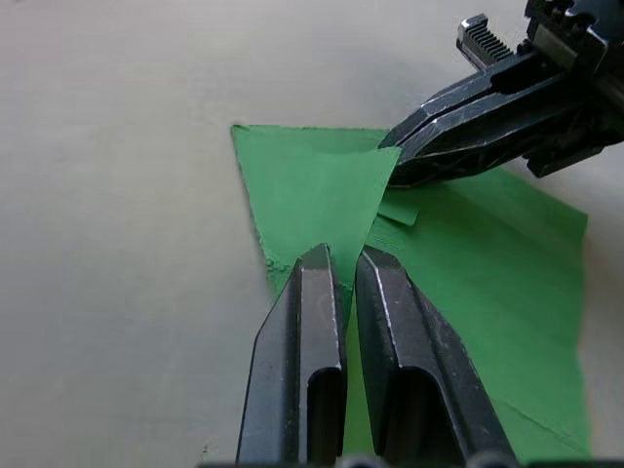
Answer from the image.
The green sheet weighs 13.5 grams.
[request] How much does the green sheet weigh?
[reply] The green sheet weighs 13.5 grams.
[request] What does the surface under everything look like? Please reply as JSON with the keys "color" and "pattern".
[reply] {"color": "light grey", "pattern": "plain"}
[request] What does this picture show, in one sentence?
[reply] It shows two black grippers handling a thin green sheet on a light grey surface.
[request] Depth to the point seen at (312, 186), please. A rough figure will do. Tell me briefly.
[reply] Roughly 12cm.
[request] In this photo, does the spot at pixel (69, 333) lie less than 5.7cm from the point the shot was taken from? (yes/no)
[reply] No
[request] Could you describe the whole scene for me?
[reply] Two dark robotic grippers are working with a thin, flat green sheet on a pale, plain surface. One gripper reaches in from the bottom of the view and the other from the upper right. The sheet has a raised or folded part near the tips of the grippers.
